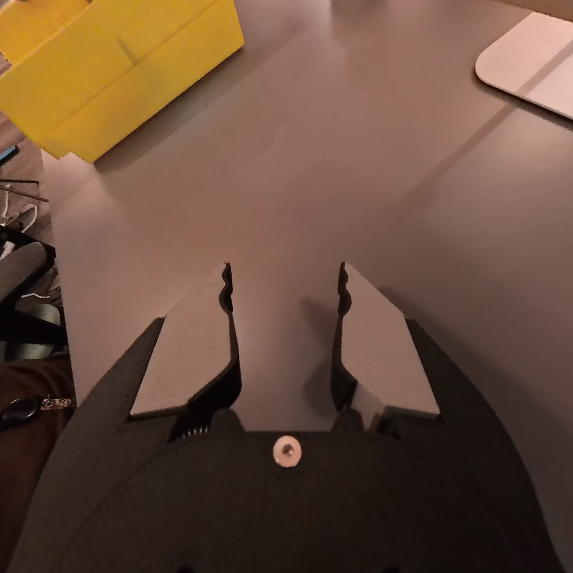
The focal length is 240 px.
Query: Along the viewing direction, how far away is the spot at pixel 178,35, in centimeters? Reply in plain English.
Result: Measured from the camera, the spot at pixel 178,35 is 27.5 cm away.
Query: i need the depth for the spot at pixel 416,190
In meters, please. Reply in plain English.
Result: The spot at pixel 416,190 has a depth from the camera of 0.192 m.
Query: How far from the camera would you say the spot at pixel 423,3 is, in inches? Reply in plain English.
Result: From where the picture was taken, the spot at pixel 423,3 is about 10.2 in away.
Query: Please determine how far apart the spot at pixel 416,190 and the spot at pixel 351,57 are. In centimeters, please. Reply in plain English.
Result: The 3D distance between the spot at pixel 416,190 and the spot at pixel 351,57 comes to 18.9 cm.
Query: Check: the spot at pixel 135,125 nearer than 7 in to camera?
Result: no
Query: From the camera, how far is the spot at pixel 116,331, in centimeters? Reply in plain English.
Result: From where the picture was taken, the spot at pixel 116,331 is about 22.7 cm away.
